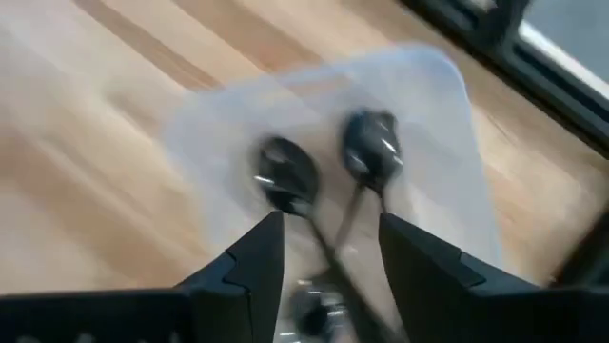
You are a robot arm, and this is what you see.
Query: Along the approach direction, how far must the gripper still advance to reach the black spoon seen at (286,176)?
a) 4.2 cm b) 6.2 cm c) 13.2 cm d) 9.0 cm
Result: d) 9.0 cm
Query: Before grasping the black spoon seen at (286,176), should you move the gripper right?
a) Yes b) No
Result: b) No
